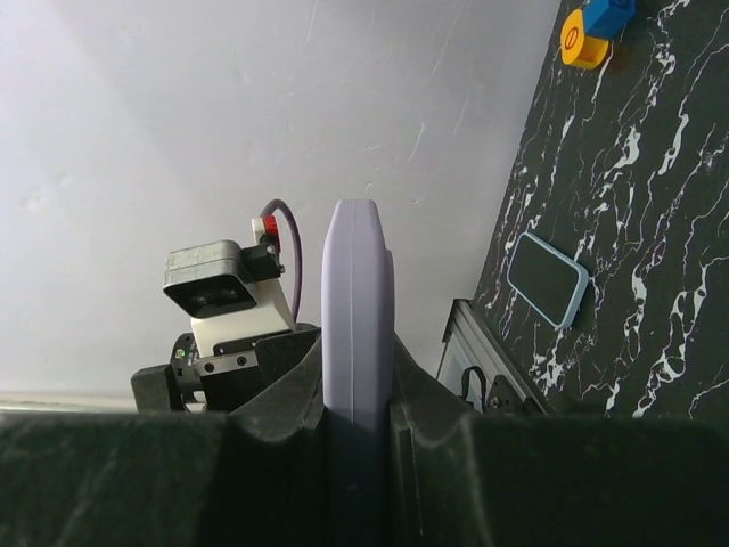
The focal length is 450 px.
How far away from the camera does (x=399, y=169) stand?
0.714 metres

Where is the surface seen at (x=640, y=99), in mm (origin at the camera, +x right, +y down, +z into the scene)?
(270, -175, 433)

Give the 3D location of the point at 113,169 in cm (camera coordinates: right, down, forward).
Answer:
(-38.2, -16.5, 67.2)

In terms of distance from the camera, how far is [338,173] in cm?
70.9

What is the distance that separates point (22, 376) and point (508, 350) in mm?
856

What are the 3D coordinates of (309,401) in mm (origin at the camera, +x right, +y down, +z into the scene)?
(-11, 24, 85)

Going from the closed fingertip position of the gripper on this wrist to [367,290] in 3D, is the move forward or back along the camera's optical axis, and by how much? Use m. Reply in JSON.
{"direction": "back", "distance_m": 0.065}

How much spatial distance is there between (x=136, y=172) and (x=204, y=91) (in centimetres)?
16.4

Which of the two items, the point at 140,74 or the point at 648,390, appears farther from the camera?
the point at 140,74

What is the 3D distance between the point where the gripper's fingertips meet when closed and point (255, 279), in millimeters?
125

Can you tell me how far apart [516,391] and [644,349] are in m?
0.229

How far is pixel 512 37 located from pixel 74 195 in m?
0.701

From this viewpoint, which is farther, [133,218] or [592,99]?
[133,218]

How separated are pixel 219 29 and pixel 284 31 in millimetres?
88

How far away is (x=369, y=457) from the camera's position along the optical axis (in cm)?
8.2

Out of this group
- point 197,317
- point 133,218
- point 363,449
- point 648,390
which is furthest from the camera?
point 133,218

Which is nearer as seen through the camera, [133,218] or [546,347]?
[546,347]

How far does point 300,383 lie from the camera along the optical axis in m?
0.095

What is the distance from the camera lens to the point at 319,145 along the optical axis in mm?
687

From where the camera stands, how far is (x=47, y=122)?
63.6 cm

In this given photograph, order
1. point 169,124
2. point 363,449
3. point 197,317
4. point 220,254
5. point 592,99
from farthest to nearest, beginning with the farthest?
point 169,124, point 592,99, point 197,317, point 220,254, point 363,449

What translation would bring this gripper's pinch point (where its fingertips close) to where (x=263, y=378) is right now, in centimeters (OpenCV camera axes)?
(-5.9, 4.1, 11.8)

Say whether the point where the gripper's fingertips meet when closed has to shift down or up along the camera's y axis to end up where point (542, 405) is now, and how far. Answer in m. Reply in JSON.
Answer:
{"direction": "down", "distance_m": 0.134}

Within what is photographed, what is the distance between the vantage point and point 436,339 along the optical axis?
0.864 meters

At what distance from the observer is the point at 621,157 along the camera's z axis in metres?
0.450

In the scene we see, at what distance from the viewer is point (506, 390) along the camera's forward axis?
0.615 m
